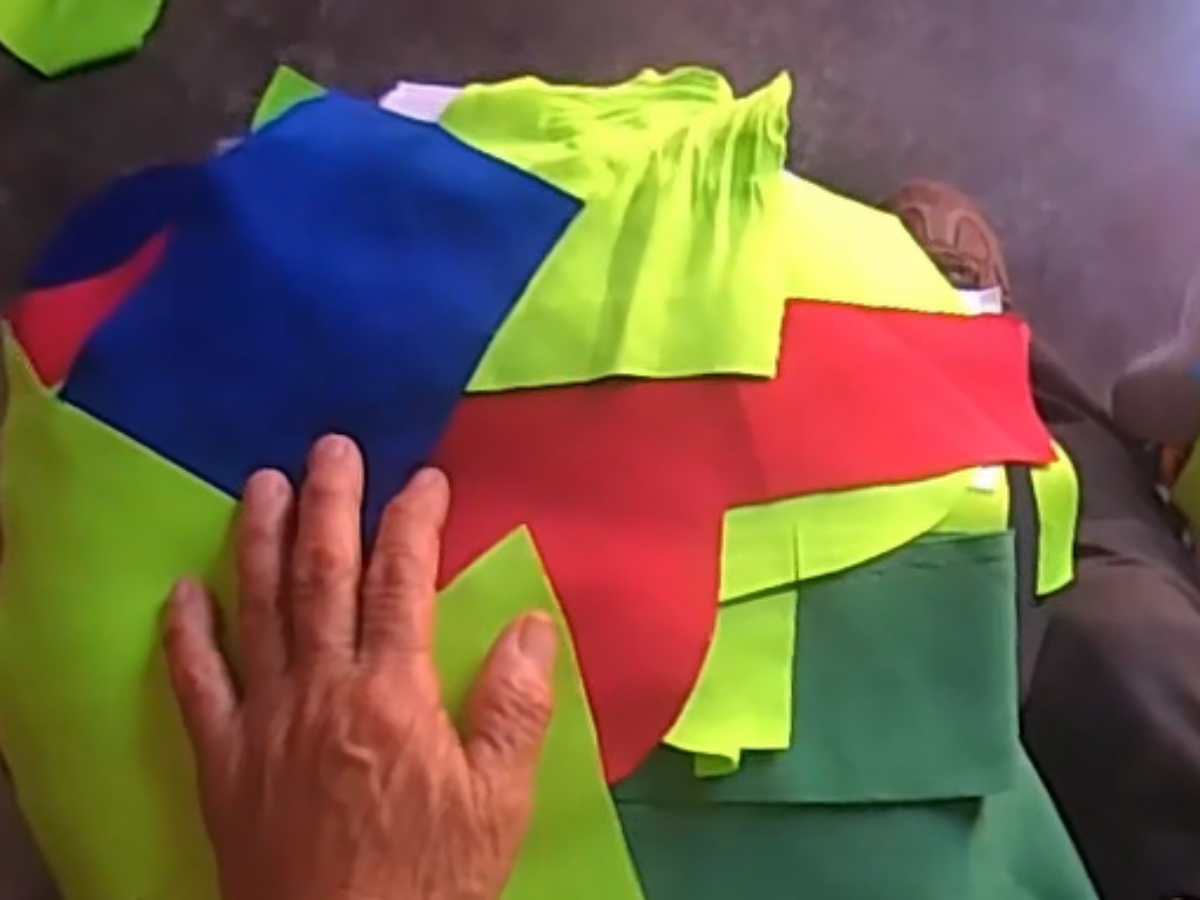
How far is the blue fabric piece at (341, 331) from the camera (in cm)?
42.7
